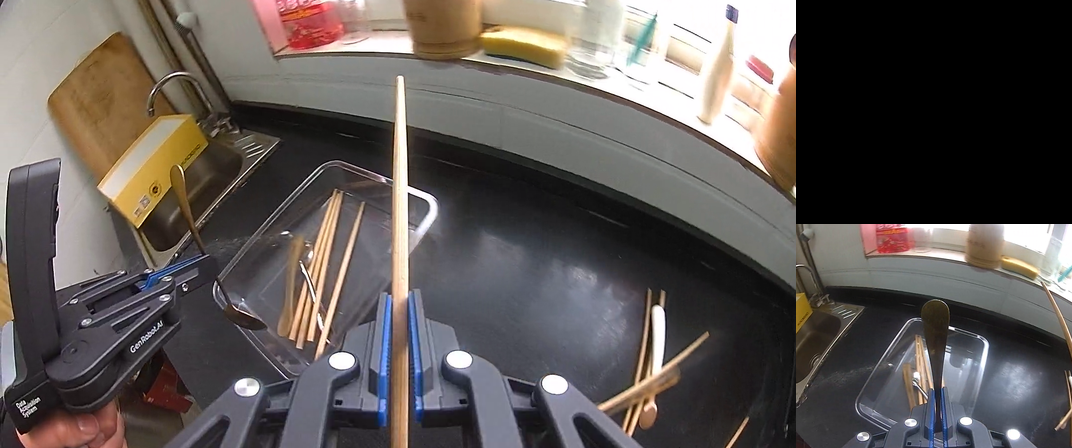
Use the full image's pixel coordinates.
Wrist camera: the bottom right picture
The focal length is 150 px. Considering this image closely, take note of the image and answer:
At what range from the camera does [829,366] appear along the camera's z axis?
1.109 ft

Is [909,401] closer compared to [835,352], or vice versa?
[909,401]

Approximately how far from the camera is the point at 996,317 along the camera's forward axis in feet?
1.405

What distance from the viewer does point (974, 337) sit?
35.7 centimetres

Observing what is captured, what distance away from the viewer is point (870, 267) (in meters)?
0.454

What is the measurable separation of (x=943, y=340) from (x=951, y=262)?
0.340m

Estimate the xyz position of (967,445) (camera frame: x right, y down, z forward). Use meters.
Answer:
(0.017, 0.054, 0.060)

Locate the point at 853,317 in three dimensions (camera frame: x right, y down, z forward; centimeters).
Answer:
(-26.6, -6.8, 45.8)

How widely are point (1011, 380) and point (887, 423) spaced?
29.8cm

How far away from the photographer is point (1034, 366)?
352 mm

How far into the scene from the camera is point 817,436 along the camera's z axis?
0.692 ft

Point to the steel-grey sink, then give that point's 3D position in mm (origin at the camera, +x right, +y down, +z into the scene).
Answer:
(808, 342), at (-431, 8, 395)

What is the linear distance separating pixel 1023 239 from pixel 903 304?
446mm

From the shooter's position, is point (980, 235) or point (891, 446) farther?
point (980, 235)

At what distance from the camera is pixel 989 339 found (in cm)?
41.0

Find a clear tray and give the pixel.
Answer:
[981, 352]

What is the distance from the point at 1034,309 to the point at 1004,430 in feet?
1.097

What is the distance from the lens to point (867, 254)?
428mm

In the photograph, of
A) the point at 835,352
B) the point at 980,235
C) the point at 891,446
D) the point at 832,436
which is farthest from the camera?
the point at 835,352
